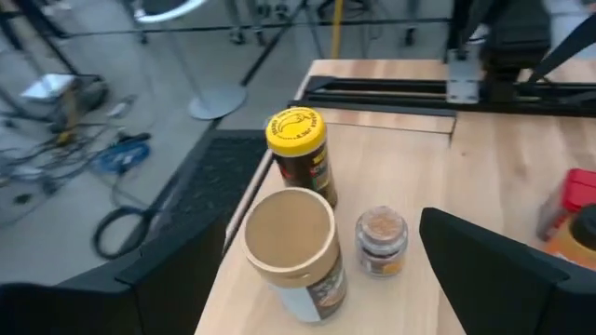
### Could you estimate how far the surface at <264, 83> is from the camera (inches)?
83.4 in

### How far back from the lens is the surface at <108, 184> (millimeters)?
1712 mm

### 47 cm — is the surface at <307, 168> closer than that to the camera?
yes

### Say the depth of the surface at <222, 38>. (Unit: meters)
2.706 m

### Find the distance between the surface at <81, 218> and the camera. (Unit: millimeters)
1580 mm

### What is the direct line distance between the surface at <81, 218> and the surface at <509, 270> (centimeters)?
194.8 cm

